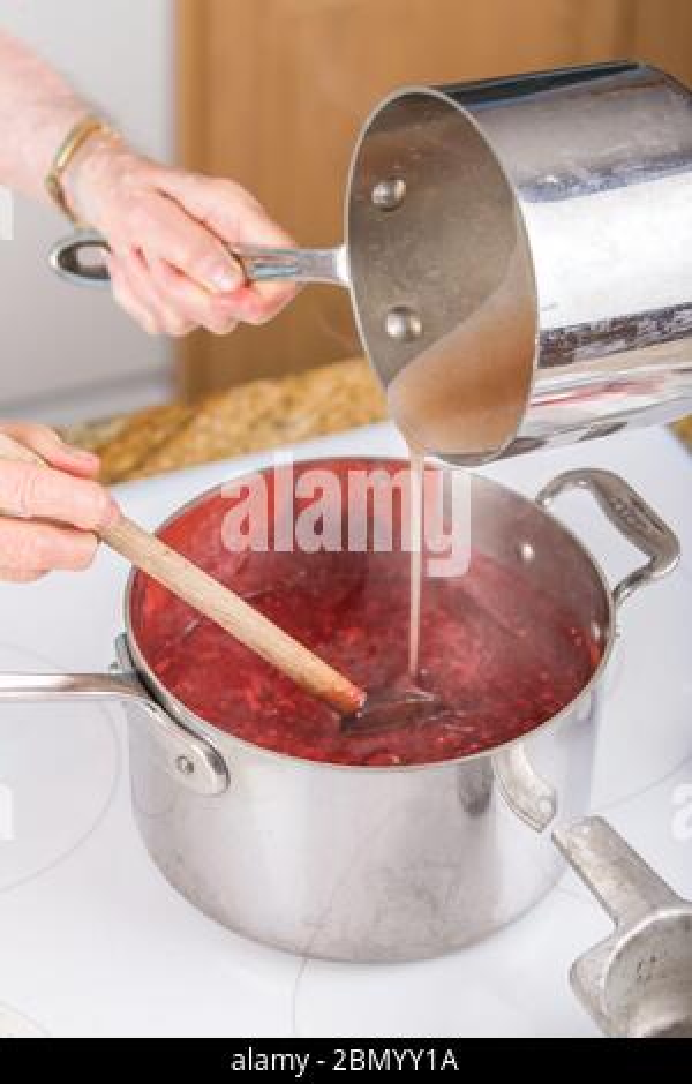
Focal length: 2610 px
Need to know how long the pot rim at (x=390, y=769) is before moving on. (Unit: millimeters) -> 217 millimeters.
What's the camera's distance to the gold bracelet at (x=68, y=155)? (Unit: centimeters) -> 146.6 centimeters.
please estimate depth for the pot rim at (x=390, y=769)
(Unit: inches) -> Around 44.5 inches.
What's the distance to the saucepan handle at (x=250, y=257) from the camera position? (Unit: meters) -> It's about 1.352 meters away.
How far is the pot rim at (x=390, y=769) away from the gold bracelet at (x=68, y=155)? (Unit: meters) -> Close to 0.493 meters.
